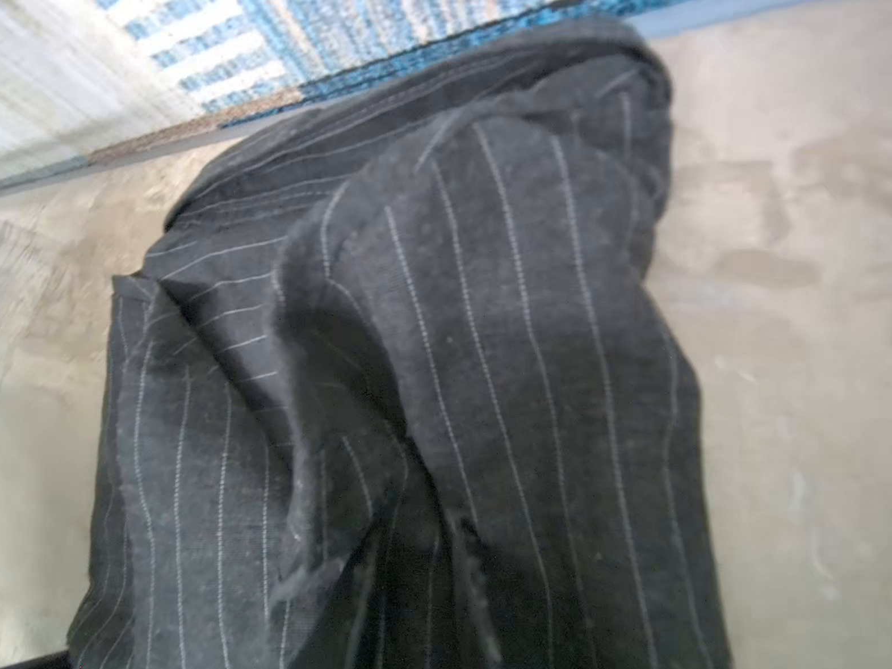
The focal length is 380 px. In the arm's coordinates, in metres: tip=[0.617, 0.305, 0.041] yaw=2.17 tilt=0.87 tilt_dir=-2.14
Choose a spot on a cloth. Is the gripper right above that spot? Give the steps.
Cloth: pixel (456, 332)
Where the gripper would land: (413, 555)
Offset right in the image ≈ 0.017 m
Offset up in the image ≈ 0.049 m
Image right, in the arm's axes = (cos(yaw), sin(yaw)) = (cos(2.17), sin(2.17)) = (-0.564, 0.826)
Image up, in the arm's axes = (-sin(yaw), cos(yaw)) = (-0.826, -0.564)
Move = offset right × image right + offset up × image up = 0.017 × (-0.564, 0.826) + 0.049 × (-0.826, -0.564) = (-0.050, -0.014) m
Target = tip + move = (0.617, 0.305) + (-0.050, -0.014) = (0.567, 0.291) m
Length of the move = √((-0.050)² + (-0.014)²) = 0.052 m
Lined up (within 0.02 m)? 0.052 ≥ 0.02, so no
